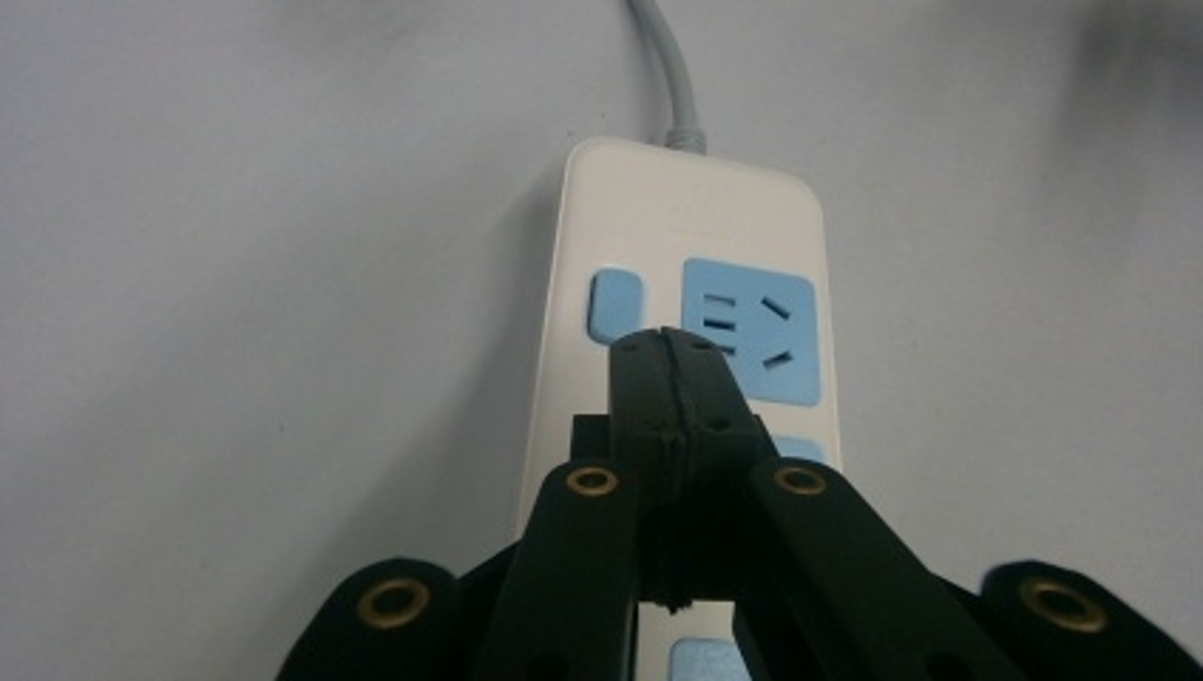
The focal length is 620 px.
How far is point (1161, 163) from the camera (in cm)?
24.6
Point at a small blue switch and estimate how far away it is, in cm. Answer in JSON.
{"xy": [617, 302], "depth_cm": 14.0}
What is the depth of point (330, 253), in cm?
16.3
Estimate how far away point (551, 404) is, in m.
0.13
